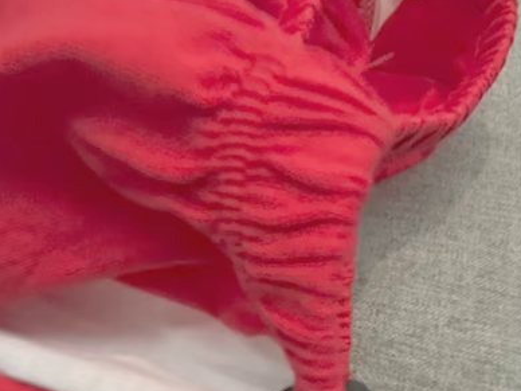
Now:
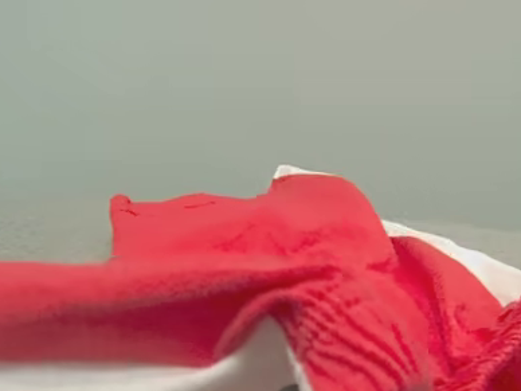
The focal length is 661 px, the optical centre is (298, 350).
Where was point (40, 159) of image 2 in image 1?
out of view
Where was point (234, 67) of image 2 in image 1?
out of view
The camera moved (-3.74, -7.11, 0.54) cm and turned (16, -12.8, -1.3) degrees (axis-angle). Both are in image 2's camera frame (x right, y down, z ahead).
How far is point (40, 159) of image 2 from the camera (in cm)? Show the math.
Same point in image 1: out of view, so can't triangulate
Depth by eye ≈ 85.9 cm
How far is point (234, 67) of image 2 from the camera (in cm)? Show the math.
Same point in image 1: out of view, so can't triangulate
Depth by eye ≈ 69.1 cm
